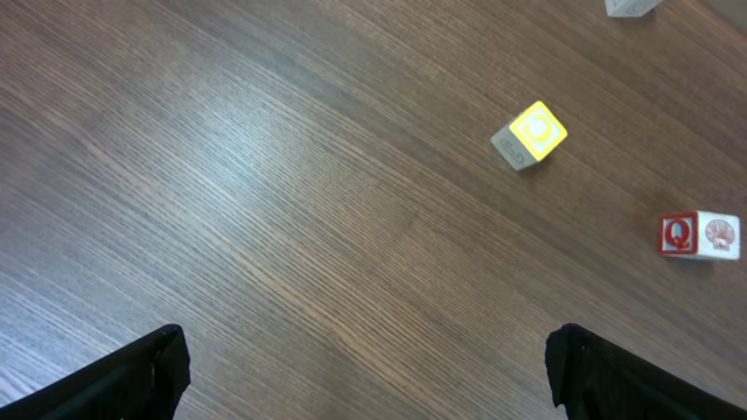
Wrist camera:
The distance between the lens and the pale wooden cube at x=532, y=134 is 9.5 inches.
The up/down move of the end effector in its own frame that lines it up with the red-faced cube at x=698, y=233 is 2.0 inches down.
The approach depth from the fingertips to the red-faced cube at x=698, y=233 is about 5.8 inches.
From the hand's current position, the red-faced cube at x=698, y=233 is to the right.
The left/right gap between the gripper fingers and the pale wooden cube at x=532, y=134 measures 4.0 inches to the right.
